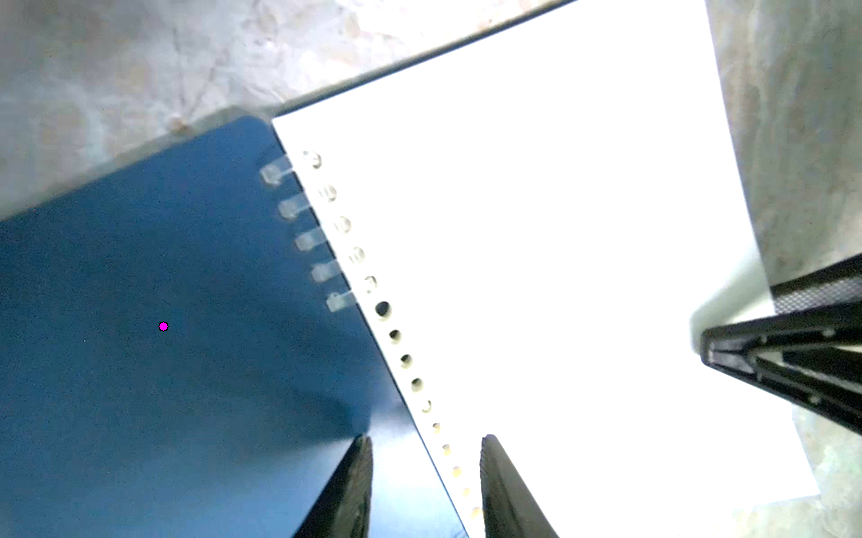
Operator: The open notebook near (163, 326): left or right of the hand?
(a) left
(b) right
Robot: (a)
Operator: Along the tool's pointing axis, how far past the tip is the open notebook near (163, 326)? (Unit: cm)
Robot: 1.5 centimetres
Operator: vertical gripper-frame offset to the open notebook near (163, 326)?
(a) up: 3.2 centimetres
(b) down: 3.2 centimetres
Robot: (a)
